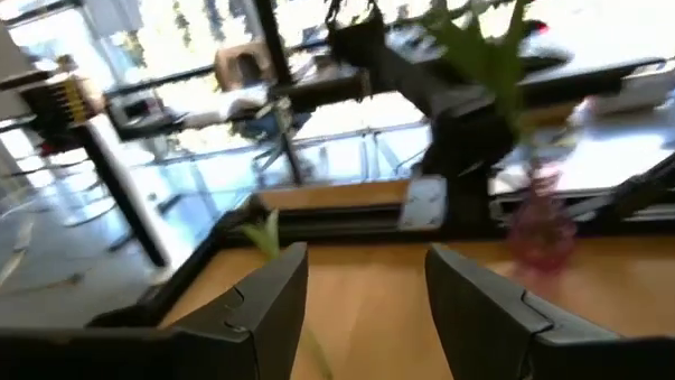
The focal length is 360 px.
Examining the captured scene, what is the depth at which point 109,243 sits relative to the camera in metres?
2.623

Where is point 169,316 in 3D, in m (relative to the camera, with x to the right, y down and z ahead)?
(-0.206, 0.155, 0.439)

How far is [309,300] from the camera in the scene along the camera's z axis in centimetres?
40.4

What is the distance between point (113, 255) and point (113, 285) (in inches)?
15.64

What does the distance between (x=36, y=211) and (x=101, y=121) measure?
2.606 metres

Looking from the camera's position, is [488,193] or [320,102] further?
[320,102]

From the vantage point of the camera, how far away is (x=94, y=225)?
9.762ft

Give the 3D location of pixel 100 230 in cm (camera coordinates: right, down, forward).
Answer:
(-189.5, 32.3, 286.1)

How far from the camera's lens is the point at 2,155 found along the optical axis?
3668mm

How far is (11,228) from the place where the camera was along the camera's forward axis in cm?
334.3

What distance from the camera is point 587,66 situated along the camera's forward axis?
0.669m

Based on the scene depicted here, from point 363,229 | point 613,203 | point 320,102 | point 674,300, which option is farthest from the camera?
point 320,102

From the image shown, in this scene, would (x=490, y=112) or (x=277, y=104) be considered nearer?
(x=490, y=112)

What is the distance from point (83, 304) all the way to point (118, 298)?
230mm

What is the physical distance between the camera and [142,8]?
3050 mm

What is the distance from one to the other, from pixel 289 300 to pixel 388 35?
495 millimetres

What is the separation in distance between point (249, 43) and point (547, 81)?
2.671m

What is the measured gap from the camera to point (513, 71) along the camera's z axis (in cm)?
30.8

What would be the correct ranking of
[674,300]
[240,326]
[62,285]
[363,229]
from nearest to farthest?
[240,326]
[674,300]
[363,229]
[62,285]

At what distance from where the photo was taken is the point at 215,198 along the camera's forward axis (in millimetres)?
2892

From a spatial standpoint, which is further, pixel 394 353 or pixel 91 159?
pixel 91 159

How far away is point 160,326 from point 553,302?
0.425 metres

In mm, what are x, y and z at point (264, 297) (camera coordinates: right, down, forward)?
(-14, 20, 68)
